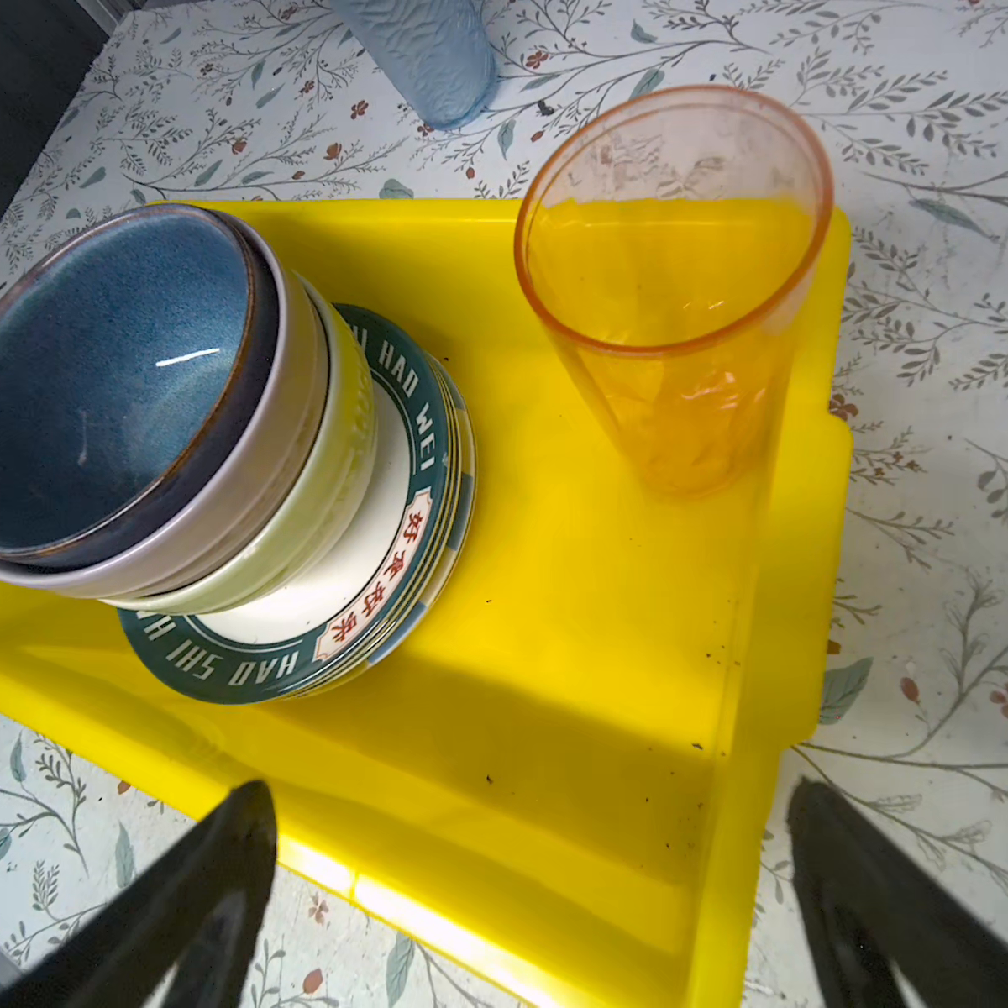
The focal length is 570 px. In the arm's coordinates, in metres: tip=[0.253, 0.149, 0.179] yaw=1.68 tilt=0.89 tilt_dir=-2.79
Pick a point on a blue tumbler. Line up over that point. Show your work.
Blue tumbler: at (422, 39)
Spot straight below the gripper: (641, 768)
Error right in the image ≈ -0.096 m
Error up in the image ≈ 0.385 m
Image right, in the arm's axes = (cos(yaw), sin(yaw)) = (cos(1.68), sin(1.68)) = (-0.109, 0.994)
Image up, in the arm's axes = (-sin(yaw), cos(yaw)) = (-0.994, -0.109)
Move = error right × image right + error up × image up = -0.096 × (-0.109, 0.994) + 0.385 × (-0.994, -0.109) = (-0.372, -0.137) m
Target = tip + move = (0.253, 0.149) + (-0.372, -0.137) = (-0.119, 0.012) m
Distance to move = √((-0.372)² + (-0.137)²) = 0.396 m
Lined up before the move (within 0.02 m)? 0.396 ≥ 0.02, so no
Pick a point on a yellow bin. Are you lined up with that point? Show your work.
Yellow bin: at (523, 792)
Spot straight below the gripper: (641, 768)
Error right in the image ≈ -0.052 m
Error up in the image ≈ -0.009 m
Image right, in the arm's axes = (cos(yaw), sin(yaw)) = (cos(1.68), sin(1.68)) = (-0.109, 0.994)
Image up, in the arm's axes = (-sin(yaw), cos(yaw)) = (-0.994, -0.109)
Move = error right × image right + error up × image up = -0.052 × (-0.109, 0.994) + (-0.009) × (-0.994, -0.109) = (0.015, -0.051) m
Target = tip + move = (0.253, 0.149) + (0.015, -0.051) = (0.268, 0.098) m
Distance to move = √(0.015² + (-0.051)²) = 0.053 m
Lined up (within 0.02 m)? 0.053 ≥ 0.02, so no
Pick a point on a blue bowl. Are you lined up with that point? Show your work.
Blue bowl: at (108, 380)
Spot straight below the gripper: (641, 768)
Error right in the image ≈ -0.224 m
Error up in the image ≈ 0.159 m
Image right, in the arm's axes = (cos(yaw), sin(yaw)) = (cos(1.68), sin(1.68)) = (-0.109, 0.994)
Image up, in the arm's axes = (-sin(yaw), cos(yaw)) = (-0.994, -0.109)
Move = error right × image right + error up × image up = -0.224 × (-0.109, 0.994) + 0.159 × (-0.994, -0.109) = (-0.134, -0.240) m
Target = tip + move = (0.253, 0.149) + (-0.134, -0.240) = (0.119, -0.091) m
Distance to move = √((-0.134)² + (-0.240)²) = 0.275 m
Lined up (within 0.02 m)? 0.275 ≥ 0.02, so no
